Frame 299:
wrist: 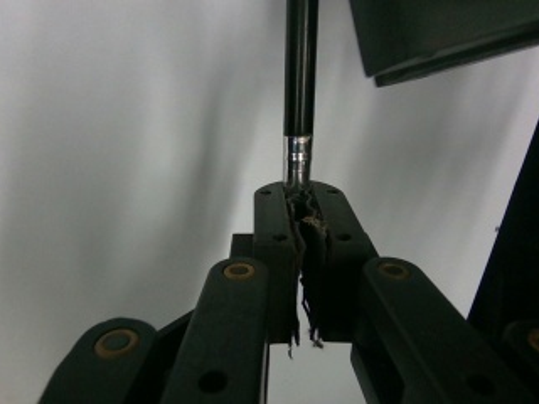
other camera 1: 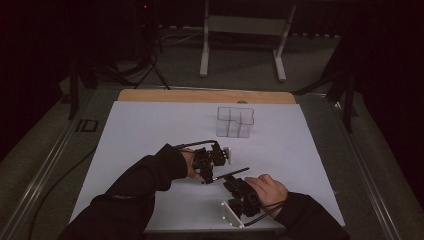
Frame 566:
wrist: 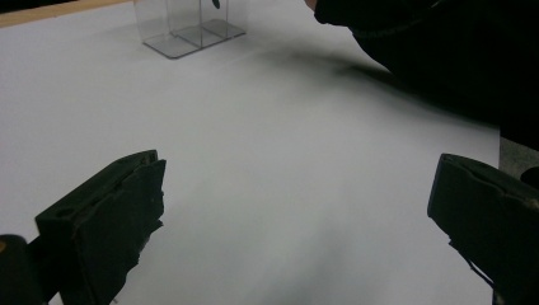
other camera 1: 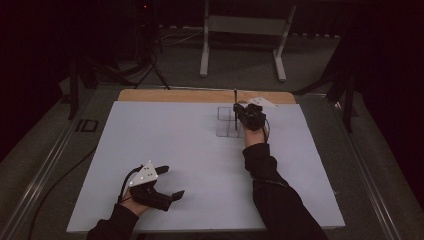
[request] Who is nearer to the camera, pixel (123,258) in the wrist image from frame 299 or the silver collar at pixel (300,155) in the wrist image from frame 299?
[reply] the silver collar at pixel (300,155) in the wrist image from frame 299
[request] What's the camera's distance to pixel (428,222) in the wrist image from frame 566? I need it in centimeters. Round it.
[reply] 19 cm
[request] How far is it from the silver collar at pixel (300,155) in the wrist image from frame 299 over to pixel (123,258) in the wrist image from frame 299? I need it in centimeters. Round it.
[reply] 11 cm
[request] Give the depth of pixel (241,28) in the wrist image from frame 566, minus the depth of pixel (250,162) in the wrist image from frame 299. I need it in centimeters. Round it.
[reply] 20 cm
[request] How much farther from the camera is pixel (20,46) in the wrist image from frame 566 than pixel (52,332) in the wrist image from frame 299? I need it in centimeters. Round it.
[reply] 12 cm
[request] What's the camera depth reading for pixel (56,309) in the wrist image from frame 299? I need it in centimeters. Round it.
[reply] 16 cm
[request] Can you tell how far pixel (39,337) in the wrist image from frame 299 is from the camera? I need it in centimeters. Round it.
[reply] 16 cm
